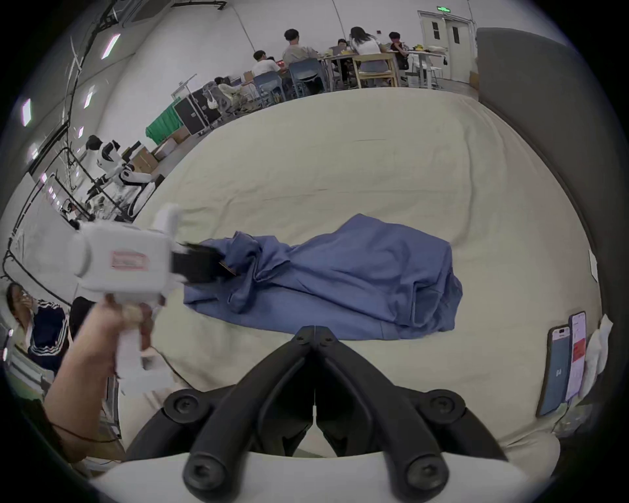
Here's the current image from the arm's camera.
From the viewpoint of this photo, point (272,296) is 272 mm away.
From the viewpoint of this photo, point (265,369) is 71 mm away.
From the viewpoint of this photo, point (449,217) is 264 mm away.
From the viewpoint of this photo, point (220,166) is 631 mm away.
